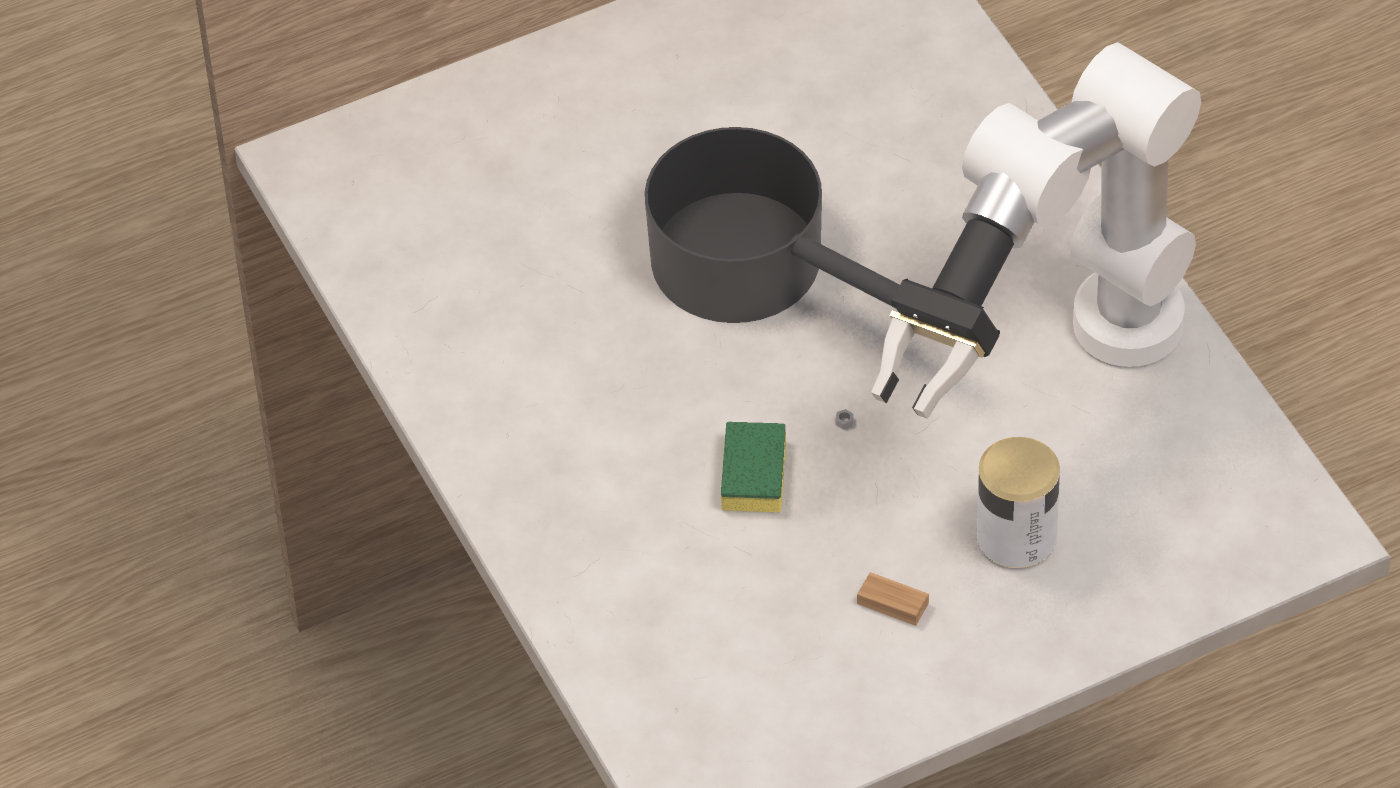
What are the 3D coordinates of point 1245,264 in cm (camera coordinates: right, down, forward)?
(64.3, -15.3, 588.1)

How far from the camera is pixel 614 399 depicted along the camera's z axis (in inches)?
186.59

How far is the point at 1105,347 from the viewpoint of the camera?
4729 millimetres

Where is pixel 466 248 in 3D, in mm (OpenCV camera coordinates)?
(-227, -142, 4862)

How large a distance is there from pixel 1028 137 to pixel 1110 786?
1150mm

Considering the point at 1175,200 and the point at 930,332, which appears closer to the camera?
the point at 930,332

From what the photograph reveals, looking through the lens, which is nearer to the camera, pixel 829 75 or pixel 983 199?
pixel 983 199

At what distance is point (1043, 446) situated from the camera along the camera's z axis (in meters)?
4.550

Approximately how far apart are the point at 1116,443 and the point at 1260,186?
1.329 meters

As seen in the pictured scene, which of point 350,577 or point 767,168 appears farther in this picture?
point 350,577

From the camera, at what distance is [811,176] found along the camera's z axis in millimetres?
4799

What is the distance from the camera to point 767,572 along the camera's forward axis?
460.7 centimetres

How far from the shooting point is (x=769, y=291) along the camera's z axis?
4.766 m

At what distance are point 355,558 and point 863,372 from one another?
97.2 cm

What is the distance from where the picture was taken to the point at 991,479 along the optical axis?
14.856 ft

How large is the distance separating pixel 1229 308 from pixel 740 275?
124.8cm

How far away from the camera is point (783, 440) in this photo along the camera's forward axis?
4.667m
